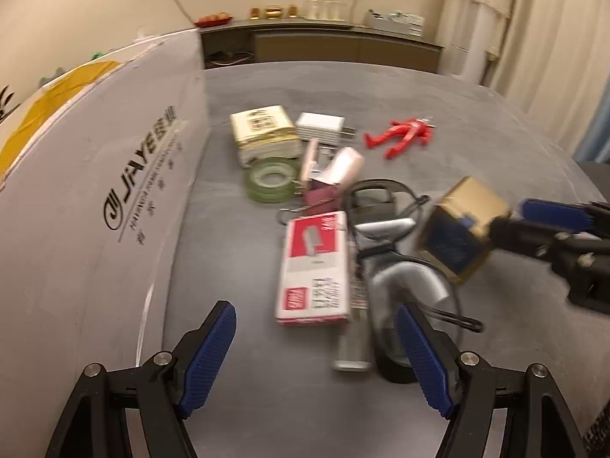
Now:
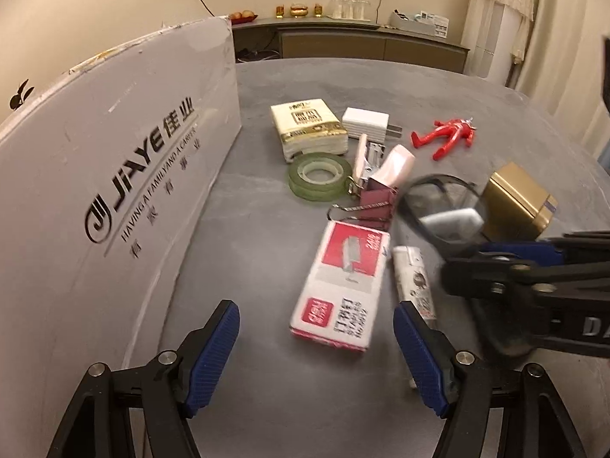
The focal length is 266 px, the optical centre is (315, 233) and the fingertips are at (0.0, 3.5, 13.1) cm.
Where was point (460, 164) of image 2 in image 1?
[414, 161]
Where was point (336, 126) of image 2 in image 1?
[289, 131]
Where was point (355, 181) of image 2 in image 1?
[300, 184]
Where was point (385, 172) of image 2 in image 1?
[330, 173]
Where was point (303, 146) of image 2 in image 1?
[258, 152]
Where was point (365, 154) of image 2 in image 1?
[314, 157]
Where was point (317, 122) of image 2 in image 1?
[272, 129]
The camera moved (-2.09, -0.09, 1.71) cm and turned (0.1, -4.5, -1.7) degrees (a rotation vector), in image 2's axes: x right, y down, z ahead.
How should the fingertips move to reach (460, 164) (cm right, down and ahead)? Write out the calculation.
In image 1: (414, 161)
Lens distortion: too large to triangulate
Estimated depth ≈ 23.4 cm
Right of the camera ≈ 14.7 cm
Down from the camera ≈ -7.0 cm
Offset = (right, down, depth) − fingertips = (14.7, -7.0, 23.4) − (0.0, 3.5, 13.1) = (14.7, -10.5, 10.3) cm
Between the fingers? no
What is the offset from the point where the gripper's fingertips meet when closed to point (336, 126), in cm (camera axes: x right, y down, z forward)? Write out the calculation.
In image 1: (289, 131)
Lens distortion: too large to triangulate
Estimated depth ≈ 21.3 cm
Right of the camera ≈ 1.8 cm
Down from the camera ≈ -9.2 cm
Offset = (right, down, depth) − fingertips = (1.8, -9.2, 21.3) − (0.0, 3.5, 13.1) = (1.8, -12.7, 8.2) cm
Between the fingers? no
